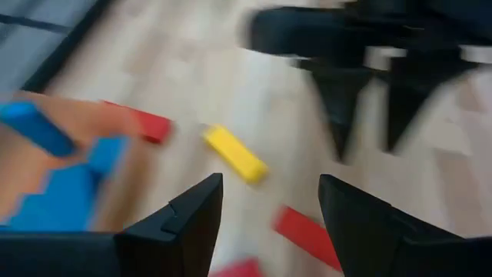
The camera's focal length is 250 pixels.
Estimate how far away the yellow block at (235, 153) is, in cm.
26.9
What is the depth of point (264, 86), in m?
0.33
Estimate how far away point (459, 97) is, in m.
0.35
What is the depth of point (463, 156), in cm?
30.1
